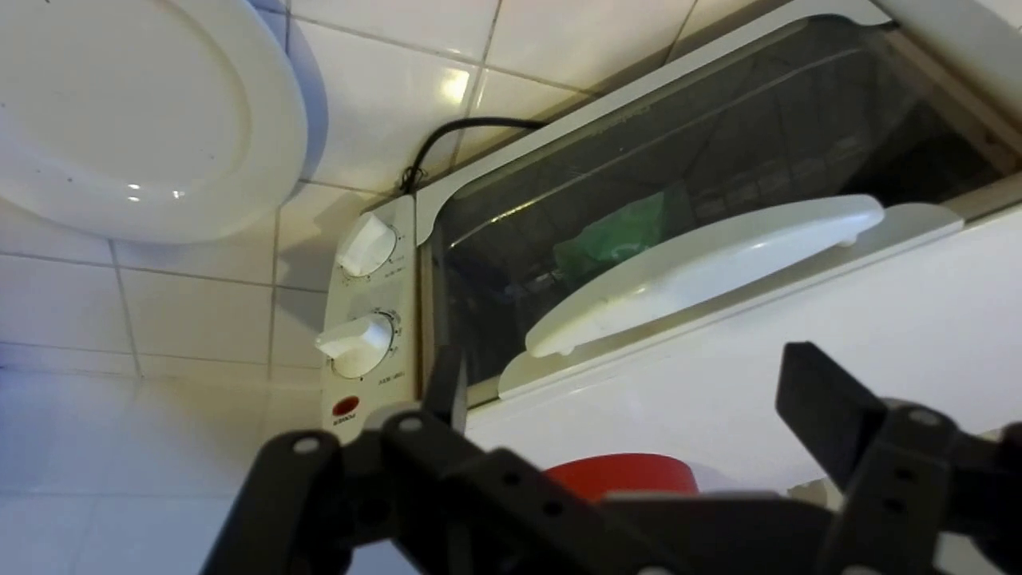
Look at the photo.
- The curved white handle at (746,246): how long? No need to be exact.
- 6 inches
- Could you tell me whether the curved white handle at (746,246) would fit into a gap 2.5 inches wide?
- yes
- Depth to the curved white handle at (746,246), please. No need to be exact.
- 8 inches
